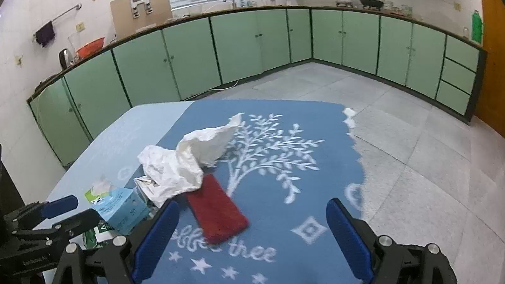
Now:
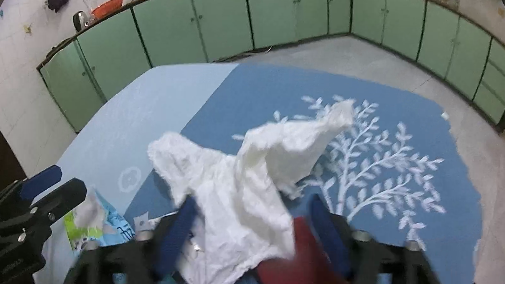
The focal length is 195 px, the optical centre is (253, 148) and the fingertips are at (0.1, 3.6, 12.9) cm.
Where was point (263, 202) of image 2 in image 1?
[188, 164]
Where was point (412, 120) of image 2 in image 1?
[310, 120]
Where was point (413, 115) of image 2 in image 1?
[313, 116]
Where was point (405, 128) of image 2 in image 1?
[298, 126]
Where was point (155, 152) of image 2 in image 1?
[140, 154]
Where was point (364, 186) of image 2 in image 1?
[255, 160]
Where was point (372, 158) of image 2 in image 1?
[265, 145]
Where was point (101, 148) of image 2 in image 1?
[103, 158]
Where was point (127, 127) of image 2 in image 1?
[121, 145]
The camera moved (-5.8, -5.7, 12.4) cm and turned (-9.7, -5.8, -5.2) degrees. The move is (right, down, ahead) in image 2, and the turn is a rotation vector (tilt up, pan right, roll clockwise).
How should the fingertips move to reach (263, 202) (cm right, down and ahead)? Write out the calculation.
Match in image 1: (188, 164)
Lens distortion: small
Corrected for the turn = (188, 164) rotated by (9.7, 5.8, 5.2) degrees = (209, 126)
Parallax in y = 126 - 202 = -76 px
Pixels from centre = 126 - 148 = -22 px
Depth = (focal length * move down - pixels from centre * move ahead) / parallax = (195 * (-5.7) - (-22) * 12.4) / (-76) = (-1111.5 - (-272.8)) / (-76) = -838.7 / (-76) = 11.0 cm
Right of the camera = (x - centre x) * depth / focal length = (263 - 253) * 11.0 / 195 = 0.6 cm
Down from the camera = (y - centre y) * depth / focal length = (202 - 148) * 11.0 / 195 = 3.0 cm
From the fingertips = (right, down, depth) - fingertips = (0.6, 3.0, 11.0) - (0.1, 3.6, 12.9) = (0.5, -0.6, -1.9) cm
Between the fingers? maybe
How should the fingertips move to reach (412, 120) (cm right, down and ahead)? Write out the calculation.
Match in image 1: (310, 120)
Lens distortion: too large to triangulate
Depth: about 17.3 cm
Right of the camera: about 19.0 cm
Down from the camera: about -3.3 cm
From the fingertips = (right, down, depth) - fingertips = (19.0, -3.3, 17.3) - (0.1, 3.6, 12.9) = (18.9, -6.9, 4.4) cm
Between the fingers? no
